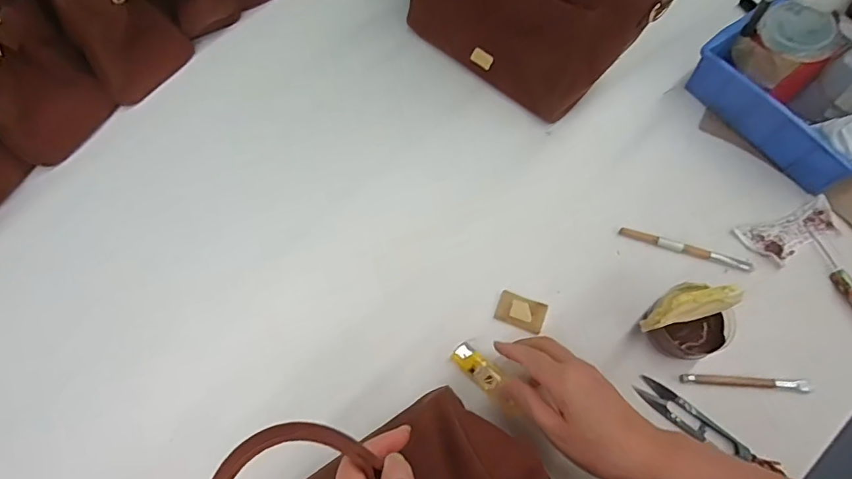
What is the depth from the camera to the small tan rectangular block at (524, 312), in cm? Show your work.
Opposite edges: (497, 303), (544, 320)
Real size across the view ~ 5.0 cm
Size in the image = sqrt((544 - 497)**2 + (320 - 303)**2) = 50 px
Focal length ~ 480 px
Distance = focal length * real size / size in the image = 480 * 5.0 / 50 = 48.0 cm
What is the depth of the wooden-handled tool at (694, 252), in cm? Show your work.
Opposite edges: (619, 231), (754, 268)
Real size across the view ~ 14.3 cm
Size in the image = sqrt((754 - 619)**2 + (268 - 231)**2) = 140 px
Distance = focal length * real size / size in the image = 480 * 14.3 / 140 = 49.0 cm
